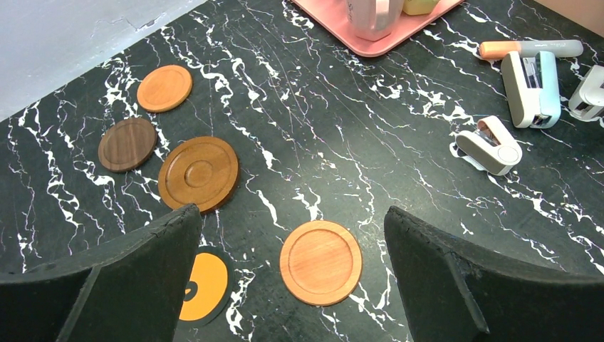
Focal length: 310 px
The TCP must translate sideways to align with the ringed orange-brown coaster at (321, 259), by 3.0 cm to the right.
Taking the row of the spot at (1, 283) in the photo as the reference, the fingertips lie above it.
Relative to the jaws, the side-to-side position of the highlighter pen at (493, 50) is 26.1 cm to the right.
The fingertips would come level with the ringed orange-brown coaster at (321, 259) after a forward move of 6.0 cm.
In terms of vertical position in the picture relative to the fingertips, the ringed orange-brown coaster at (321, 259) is further down.
